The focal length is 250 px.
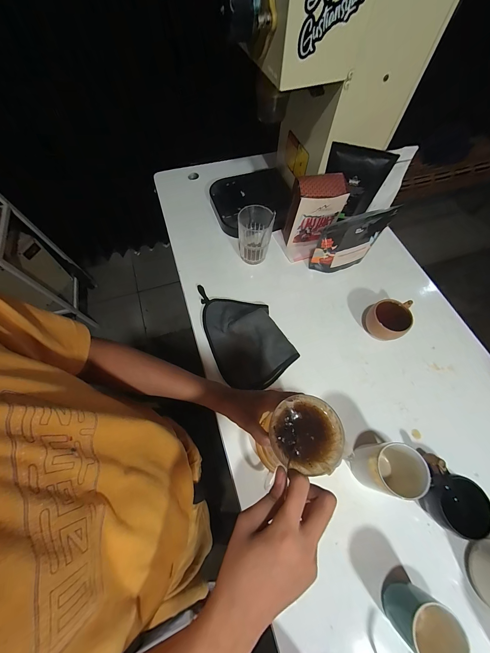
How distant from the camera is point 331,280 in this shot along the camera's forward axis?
62.5 cm

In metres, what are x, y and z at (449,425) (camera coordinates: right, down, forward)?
(0.389, 0.189, 0.480)

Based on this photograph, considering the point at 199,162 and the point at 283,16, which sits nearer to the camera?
the point at 283,16

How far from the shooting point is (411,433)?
0.472 metres

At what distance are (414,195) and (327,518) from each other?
2.082 metres

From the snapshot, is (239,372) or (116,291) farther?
(116,291)

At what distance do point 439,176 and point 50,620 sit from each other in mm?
2303

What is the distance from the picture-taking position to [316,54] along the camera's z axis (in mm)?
385

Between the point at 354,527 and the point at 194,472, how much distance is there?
0.277 metres

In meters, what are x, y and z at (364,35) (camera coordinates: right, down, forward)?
(0.180, -0.439, 0.379)

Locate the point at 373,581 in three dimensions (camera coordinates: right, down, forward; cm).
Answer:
(19.4, 38.7, 38.1)

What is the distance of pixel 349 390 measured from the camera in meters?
0.514

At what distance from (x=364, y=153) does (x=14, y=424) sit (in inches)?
27.23

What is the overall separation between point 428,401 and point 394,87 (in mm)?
601

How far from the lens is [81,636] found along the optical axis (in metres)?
0.194

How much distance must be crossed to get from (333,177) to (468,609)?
0.782 metres

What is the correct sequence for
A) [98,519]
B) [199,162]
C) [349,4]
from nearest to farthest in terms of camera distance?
[98,519] → [349,4] → [199,162]

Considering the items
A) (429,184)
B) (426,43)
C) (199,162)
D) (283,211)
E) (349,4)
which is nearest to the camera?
(349,4)

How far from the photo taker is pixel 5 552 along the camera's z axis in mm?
158

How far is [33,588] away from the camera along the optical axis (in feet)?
0.548

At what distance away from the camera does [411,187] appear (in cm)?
161.2

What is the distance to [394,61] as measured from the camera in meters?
0.427
